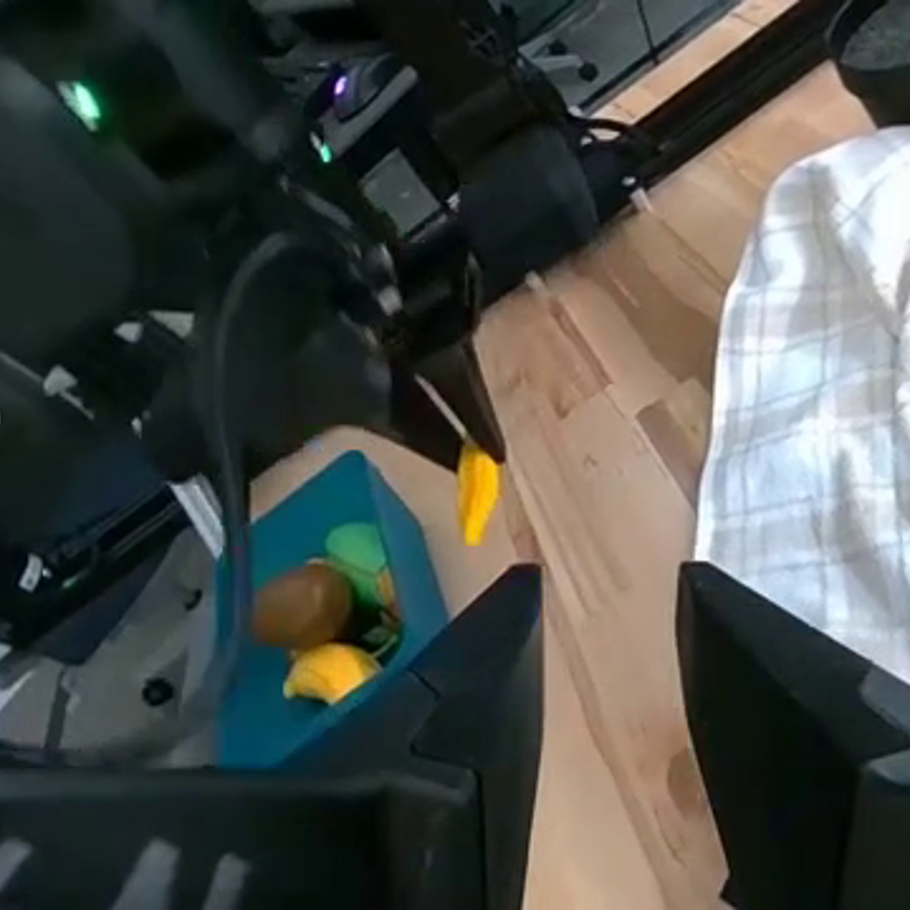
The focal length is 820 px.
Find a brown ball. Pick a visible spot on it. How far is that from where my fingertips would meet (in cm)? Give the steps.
Where the fingertips would meet: at (620, 595), depth: about 10.9 cm
Brown ball: at (304, 602), depth: about 47.3 cm
Forward = object depth - fingertip depth = 47.3 - 10.9 = 36.4 cm
Right of the fingertips: about -14.7 cm
Down from the fingertips: about 6.7 cm
Straight-line distance = sqrt(forward^2 + right^2 + down^2) = sqrt(36.4^2 + (-14.7)^2 + 6.7^2) = 39.8 cm
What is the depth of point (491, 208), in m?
0.298
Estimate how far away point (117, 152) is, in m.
0.179
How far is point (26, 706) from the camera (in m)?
2.383
